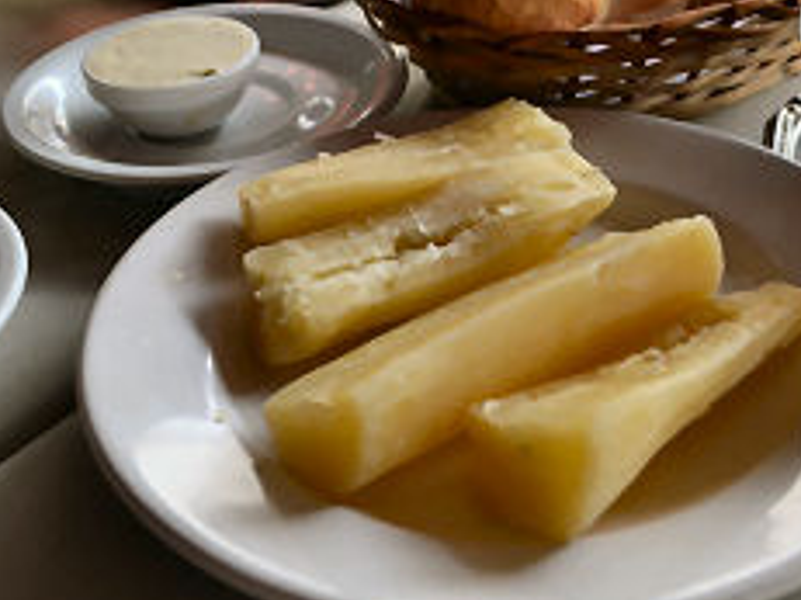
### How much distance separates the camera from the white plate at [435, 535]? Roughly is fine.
approx. 18 inches

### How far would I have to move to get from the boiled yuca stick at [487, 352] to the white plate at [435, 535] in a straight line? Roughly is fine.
approx. 2 inches

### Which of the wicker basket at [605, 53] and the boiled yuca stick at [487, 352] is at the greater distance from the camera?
the wicker basket

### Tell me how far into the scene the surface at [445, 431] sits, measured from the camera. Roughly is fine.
approx. 19 inches

